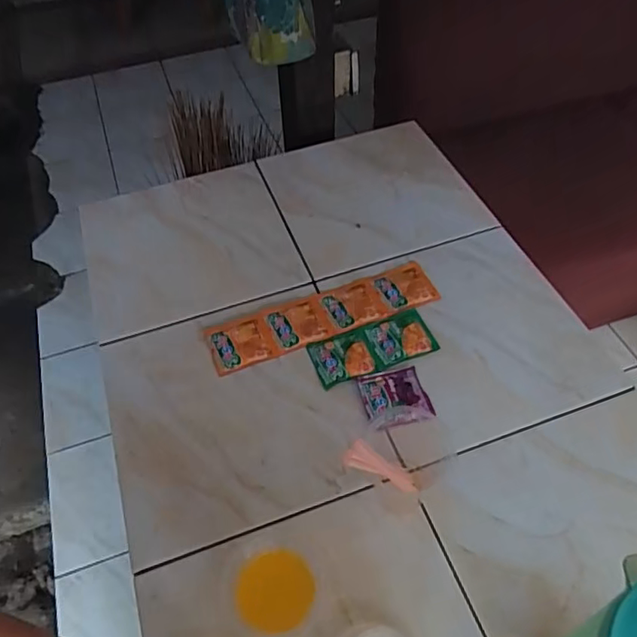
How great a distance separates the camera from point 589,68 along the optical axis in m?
1.50

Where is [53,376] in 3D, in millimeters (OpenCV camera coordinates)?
(-679, 150, 1447)

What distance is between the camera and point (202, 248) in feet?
2.72

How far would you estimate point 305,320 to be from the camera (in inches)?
28.98

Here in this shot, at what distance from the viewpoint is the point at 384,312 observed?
2.431 ft

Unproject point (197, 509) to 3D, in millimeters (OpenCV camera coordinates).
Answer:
(-128, 202, 596)

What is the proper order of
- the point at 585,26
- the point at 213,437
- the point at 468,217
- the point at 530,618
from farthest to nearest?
1. the point at 585,26
2. the point at 468,217
3. the point at 213,437
4. the point at 530,618

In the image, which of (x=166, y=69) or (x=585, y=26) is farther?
(x=166, y=69)

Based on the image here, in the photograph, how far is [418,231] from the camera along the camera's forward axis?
0.82 m

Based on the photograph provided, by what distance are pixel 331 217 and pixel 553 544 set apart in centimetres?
52.2

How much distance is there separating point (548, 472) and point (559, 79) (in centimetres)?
127.0

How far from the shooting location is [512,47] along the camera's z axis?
4.849 ft

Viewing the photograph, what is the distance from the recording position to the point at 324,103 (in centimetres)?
99.0

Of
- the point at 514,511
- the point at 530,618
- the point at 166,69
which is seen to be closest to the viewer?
the point at 530,618

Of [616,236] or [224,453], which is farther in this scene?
[616,236]

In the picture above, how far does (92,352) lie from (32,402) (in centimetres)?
24.0

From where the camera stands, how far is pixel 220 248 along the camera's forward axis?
82.2 centimetres

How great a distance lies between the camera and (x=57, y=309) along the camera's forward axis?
1517 mm

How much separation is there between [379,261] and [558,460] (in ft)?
1.14

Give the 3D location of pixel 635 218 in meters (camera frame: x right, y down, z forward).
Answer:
(0.705, -0.222, 1.256)

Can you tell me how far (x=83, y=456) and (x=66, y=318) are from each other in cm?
39.2

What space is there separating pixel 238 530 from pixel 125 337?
0.30m

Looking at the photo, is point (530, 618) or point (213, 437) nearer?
point (530, 618)
